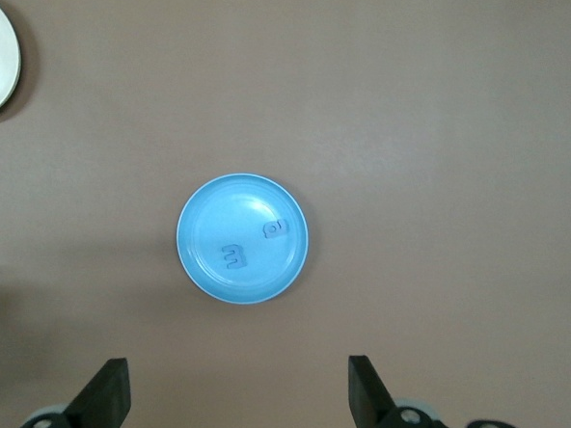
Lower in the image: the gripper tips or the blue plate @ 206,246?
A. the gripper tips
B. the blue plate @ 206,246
A
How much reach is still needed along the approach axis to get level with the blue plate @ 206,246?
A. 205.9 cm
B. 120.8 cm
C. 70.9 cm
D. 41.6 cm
D
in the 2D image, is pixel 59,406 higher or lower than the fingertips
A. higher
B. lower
B
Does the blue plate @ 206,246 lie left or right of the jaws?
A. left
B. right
A
